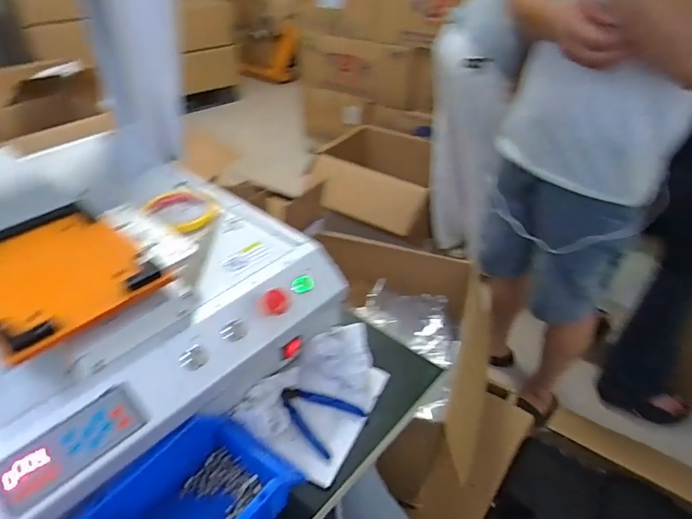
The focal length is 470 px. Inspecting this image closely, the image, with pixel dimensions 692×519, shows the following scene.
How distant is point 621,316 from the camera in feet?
5.377

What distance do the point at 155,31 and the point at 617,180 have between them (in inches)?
35.38

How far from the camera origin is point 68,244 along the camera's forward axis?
1.637 feet

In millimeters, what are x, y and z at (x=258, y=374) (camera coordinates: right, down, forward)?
(-105, 139, 563)

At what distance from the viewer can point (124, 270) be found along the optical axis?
47.0 cm

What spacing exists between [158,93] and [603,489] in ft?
3.869

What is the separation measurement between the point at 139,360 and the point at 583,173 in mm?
927

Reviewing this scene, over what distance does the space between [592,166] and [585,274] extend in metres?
0.264

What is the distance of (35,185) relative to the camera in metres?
0.697

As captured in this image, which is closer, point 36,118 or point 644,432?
point 644,432

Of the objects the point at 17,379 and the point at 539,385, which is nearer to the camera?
the point at 17,379

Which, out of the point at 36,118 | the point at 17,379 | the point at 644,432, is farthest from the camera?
the point at 36,118

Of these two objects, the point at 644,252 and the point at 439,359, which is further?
the point at 644,252

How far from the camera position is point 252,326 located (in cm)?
50.0

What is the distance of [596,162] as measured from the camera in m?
0.958

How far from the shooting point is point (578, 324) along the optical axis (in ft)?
4.354

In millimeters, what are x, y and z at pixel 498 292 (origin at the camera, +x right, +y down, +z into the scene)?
(488, 106, 1506)

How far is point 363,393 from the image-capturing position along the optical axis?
0.590m

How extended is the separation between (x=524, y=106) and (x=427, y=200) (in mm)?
1089

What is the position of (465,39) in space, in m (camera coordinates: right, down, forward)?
(0.413, -0.759, 1.616)

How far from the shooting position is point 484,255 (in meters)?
1.482

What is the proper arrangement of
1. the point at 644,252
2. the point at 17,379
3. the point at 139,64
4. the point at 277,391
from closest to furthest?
the point at 17,379 → the point at 277,391 → the point at 139,64 → the point at 644,252

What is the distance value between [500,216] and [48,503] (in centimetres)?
104.4
